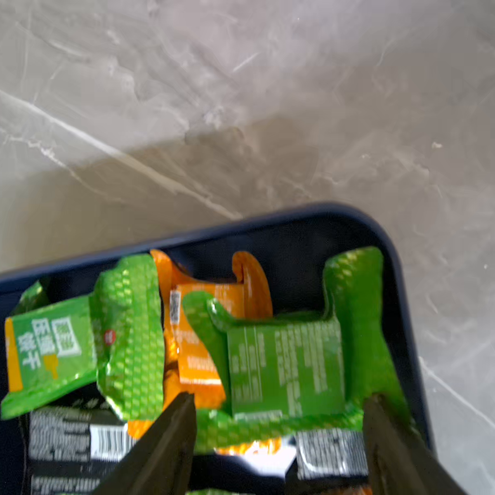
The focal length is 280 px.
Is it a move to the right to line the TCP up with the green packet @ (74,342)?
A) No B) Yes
A) No
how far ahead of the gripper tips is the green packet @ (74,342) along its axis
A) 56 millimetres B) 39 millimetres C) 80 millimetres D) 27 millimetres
D) 27 millimetres
